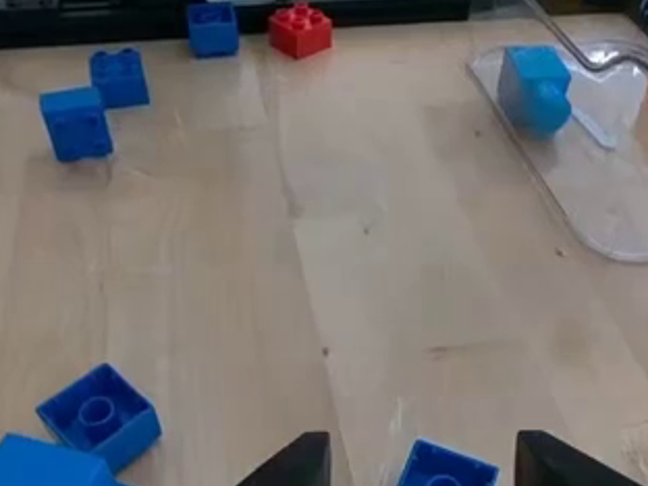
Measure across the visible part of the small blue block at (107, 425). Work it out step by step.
True size ≈ 3.8 cm
Opposite edges: (68, 386), (137, 455)
Apparent size = √((137 - 68)² + (455 - 386)²) = 98 px
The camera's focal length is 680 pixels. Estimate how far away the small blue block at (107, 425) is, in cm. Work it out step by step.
Depth = focal length · true size / apparent size = 680 · 3.8 / 98 = 26.4 cm
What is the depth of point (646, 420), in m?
0.284
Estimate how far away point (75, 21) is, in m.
0.460
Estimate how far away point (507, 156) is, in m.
0.406
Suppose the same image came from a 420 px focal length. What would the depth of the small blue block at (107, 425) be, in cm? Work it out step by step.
Depth = focal length · true size / apparent size = 420 · 3.8 / 98 = 16.3 cm
